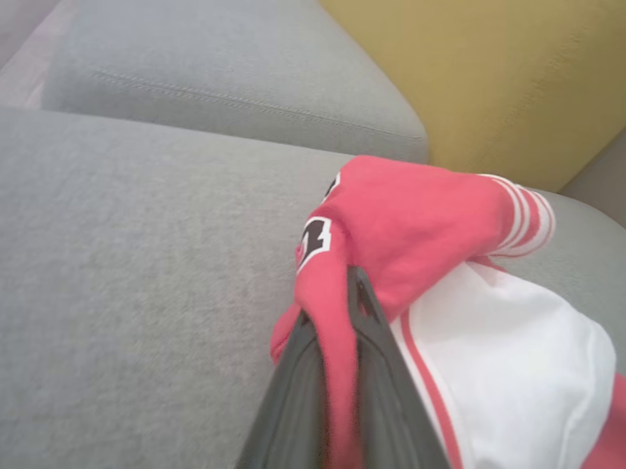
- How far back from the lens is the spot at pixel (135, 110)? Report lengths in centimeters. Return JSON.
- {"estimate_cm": 37.5}
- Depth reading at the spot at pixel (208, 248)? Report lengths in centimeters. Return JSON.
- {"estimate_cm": 17.3}
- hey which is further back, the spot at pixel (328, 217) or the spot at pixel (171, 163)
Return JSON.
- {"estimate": "spot at pixel (171, 163)"}
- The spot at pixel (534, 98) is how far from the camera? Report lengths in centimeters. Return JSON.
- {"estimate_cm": 46.3}
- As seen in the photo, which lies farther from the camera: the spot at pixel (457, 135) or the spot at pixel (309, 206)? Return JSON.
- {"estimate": "spot at pixel (457, 135)"}
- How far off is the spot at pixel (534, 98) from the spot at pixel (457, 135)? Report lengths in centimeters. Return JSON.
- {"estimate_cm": 13.1}
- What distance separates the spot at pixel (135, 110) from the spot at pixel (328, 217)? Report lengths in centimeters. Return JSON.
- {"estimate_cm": 35.9}
